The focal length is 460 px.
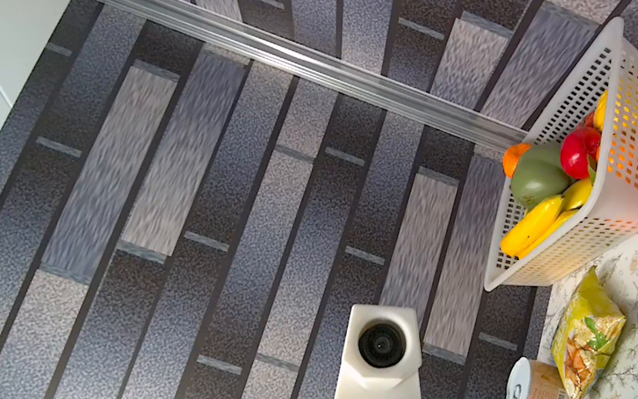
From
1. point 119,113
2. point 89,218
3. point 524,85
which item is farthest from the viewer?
point 119,113

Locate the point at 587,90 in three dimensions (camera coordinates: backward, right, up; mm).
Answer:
(-650, 398, 149)

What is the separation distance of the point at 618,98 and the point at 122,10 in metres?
0.840

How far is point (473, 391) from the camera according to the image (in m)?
0.724

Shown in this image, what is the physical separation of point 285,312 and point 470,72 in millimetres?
484

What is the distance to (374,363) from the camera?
0.201 meters

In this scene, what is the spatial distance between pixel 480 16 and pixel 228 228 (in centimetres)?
50.4

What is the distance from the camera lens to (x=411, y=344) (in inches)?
7.93

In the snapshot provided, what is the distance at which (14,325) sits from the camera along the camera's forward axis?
2.558ft

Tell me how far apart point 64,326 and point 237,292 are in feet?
0.867

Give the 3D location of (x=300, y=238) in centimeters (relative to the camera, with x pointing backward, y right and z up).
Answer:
(-81.7, -2.6, -6.8)

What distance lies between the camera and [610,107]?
0.489m

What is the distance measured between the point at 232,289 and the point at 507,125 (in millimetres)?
565

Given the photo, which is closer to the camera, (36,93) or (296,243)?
(296,243)

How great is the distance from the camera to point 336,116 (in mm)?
889

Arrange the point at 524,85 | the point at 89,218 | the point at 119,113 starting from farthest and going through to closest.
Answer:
1. the point at 119,113
2. the point at 89,218
3. the point at 524,85

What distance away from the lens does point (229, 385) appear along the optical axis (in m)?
0.744

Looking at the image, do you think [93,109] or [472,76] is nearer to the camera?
[472,76]

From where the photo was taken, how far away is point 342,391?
0.202 meters

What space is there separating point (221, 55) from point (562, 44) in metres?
0.589

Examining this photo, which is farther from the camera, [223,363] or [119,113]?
[119,113]

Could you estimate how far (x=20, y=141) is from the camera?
34.28 inches

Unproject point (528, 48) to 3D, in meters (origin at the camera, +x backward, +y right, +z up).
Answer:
(-0.671, 0.312, 0.205)
